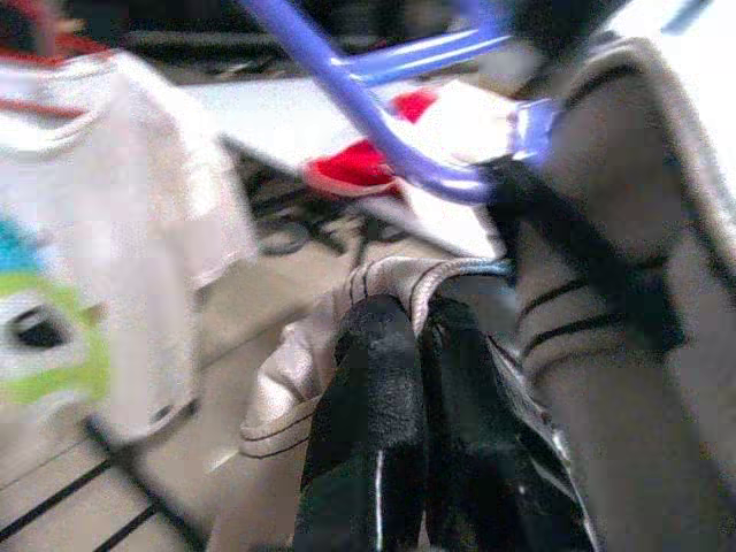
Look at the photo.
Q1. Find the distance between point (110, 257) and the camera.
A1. 59.2 cm.

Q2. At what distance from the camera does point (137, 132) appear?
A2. 51.9 cm.

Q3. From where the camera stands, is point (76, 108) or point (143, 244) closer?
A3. Point (76, 108).

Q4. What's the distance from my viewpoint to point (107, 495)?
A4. 84.2 cm.

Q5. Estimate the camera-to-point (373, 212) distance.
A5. 51.1 cm.

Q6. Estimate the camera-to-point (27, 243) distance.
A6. 55.4 cm.

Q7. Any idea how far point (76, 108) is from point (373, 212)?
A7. 34.1 cm.

